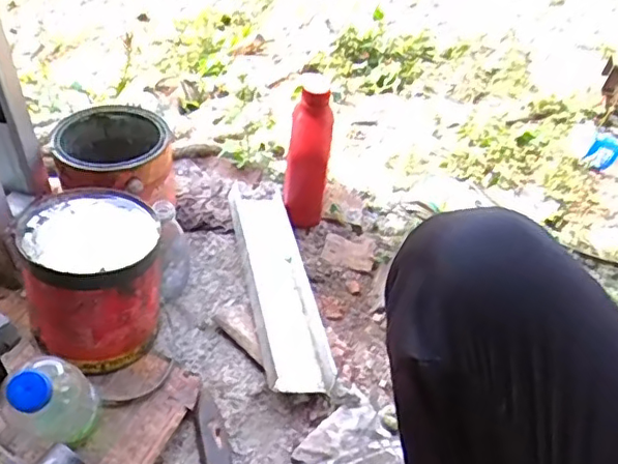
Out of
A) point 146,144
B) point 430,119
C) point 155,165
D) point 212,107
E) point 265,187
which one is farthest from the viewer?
point 212,107

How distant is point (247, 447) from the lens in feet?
2.315

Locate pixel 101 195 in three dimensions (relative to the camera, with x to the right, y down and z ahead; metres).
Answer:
(-0.240, -0.043, 0.705)

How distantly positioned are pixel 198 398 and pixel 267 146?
1.896 feet

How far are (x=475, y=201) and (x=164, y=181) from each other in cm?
54.2

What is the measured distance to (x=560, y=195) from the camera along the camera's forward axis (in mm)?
1023

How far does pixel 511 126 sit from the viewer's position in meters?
1.116

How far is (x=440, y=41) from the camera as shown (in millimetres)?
1446

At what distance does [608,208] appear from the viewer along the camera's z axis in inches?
39.70

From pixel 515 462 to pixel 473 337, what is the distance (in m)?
0.074

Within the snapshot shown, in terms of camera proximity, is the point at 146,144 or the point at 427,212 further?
the point at 427,212

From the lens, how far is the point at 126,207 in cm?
69.1

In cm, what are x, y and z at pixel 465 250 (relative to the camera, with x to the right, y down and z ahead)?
(9.4, 1.1, 37.5)

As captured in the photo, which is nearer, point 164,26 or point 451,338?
point 451,338

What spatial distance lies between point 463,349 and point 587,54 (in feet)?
3.822

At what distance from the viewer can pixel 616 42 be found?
48.94 inches

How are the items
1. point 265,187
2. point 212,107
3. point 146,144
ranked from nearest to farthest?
point 146,144
point 265,187
point 212,107

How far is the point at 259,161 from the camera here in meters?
1.069

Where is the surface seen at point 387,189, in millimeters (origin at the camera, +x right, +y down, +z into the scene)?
(139, -76, 1098)

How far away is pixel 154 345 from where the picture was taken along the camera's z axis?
743mm

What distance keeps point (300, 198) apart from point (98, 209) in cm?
30.0

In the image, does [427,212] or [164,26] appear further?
[164,26]

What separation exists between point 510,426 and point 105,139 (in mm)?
659
